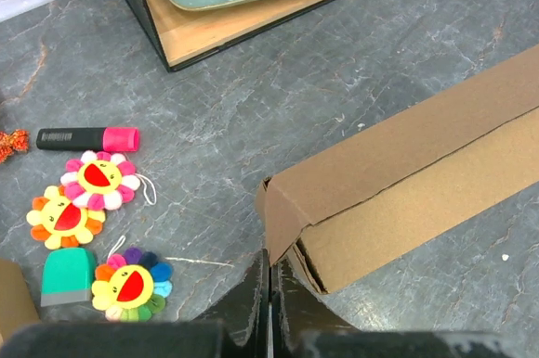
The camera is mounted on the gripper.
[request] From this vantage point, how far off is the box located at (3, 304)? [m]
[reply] around 0.295 meters
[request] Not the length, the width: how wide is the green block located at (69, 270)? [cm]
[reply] around 4.5 centimeters
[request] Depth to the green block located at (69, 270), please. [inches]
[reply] around 13.0 inches
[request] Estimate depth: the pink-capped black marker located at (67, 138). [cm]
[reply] around 38.0 centimeters
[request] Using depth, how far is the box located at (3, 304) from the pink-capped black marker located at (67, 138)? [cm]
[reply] around 17.6 centimeters
